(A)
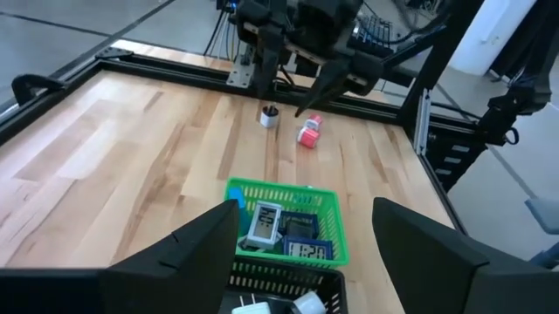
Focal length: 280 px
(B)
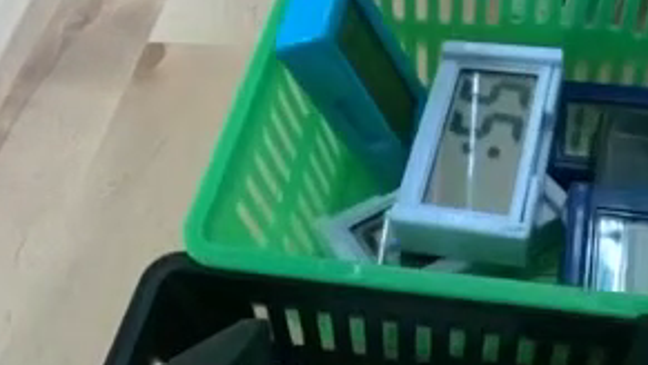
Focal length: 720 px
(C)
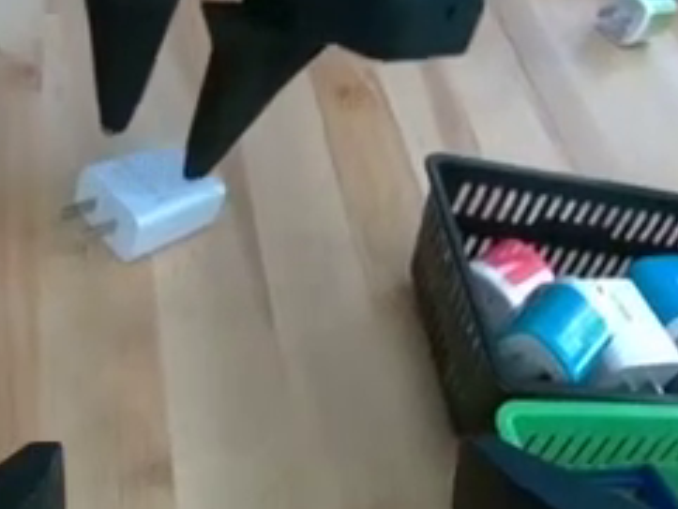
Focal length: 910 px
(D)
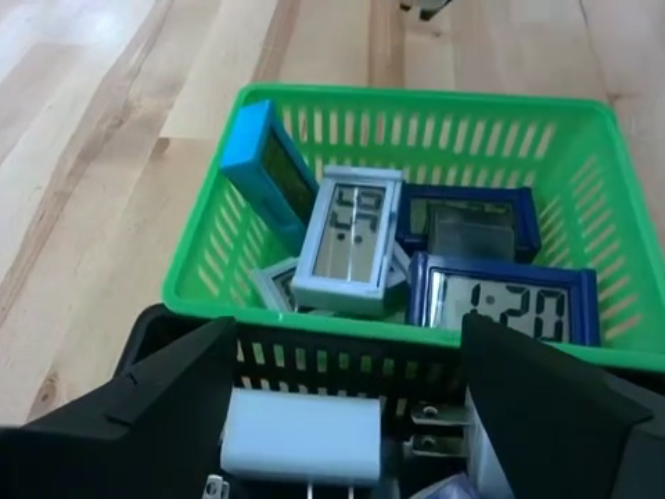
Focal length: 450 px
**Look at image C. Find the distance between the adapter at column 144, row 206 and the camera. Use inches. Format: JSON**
{"answer_in": 13.3}

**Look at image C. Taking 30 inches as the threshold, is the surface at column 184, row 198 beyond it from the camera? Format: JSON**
{"answer": false}

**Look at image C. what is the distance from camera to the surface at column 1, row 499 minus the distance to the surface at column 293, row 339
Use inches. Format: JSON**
{"answer_in": -10.6}

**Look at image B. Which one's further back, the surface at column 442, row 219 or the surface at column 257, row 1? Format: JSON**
{"answer": "surface at column 257, row 1"}

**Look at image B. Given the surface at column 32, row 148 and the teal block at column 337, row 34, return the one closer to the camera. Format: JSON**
{"answer": "teal block at column 337, row 34"}

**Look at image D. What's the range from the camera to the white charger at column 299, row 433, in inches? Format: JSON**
{"answer_in": 5.1}

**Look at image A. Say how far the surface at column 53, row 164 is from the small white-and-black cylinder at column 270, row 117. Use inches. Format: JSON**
{"answer_in": 14.2}

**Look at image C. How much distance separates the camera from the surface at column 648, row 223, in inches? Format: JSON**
{"answer_in": 16.2}

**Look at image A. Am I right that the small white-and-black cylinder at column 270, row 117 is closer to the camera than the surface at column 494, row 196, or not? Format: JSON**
{"answer": true}

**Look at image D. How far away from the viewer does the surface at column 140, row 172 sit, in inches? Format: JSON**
{"answer_in": 9.6}

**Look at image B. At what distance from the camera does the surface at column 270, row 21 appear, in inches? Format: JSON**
{"answer_in": 7.3}

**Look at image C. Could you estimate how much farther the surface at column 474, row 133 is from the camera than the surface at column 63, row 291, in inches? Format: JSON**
{"answer_in": 6.6}

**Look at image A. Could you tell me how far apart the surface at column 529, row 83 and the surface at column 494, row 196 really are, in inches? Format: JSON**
{"answer_in": 63.5}

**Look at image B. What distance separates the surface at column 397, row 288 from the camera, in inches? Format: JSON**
{"answer_in": 5.3}

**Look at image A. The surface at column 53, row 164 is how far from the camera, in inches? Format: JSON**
{"answer_in": 16.0}

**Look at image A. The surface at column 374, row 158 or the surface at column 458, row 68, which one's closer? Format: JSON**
{"answer": "surface at column 374, row 158"}

